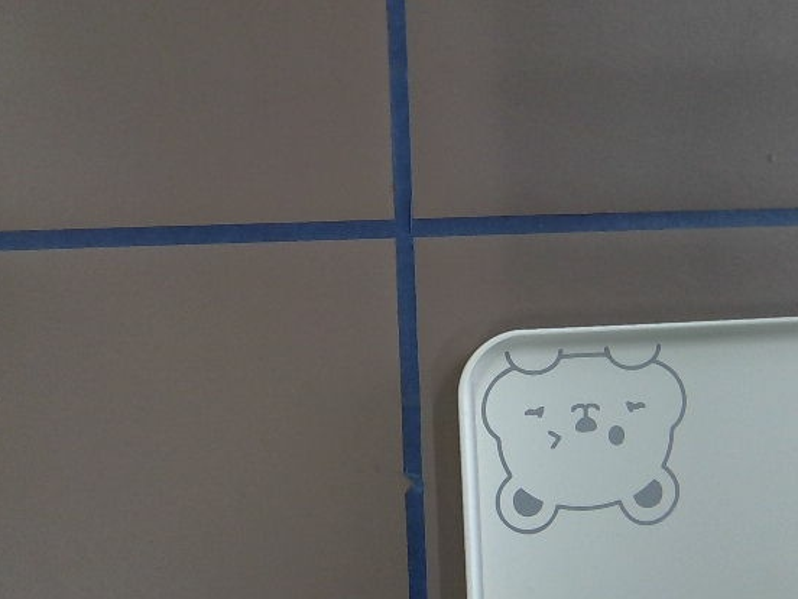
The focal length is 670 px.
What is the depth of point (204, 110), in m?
0.35
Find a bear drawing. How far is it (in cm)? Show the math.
Position in the image: (580, 426)
Edges: (498, 444), (672, 434)
Apparent span = √((672 - 498)² + (444 - 434)²) = 174 px
Real span ≈ 9.7 cm
Depth = focal length · real span / apparent span = 670 · 9.7 / 174 = 37.4 cm
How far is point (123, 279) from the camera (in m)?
0.35
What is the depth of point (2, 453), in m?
0.35
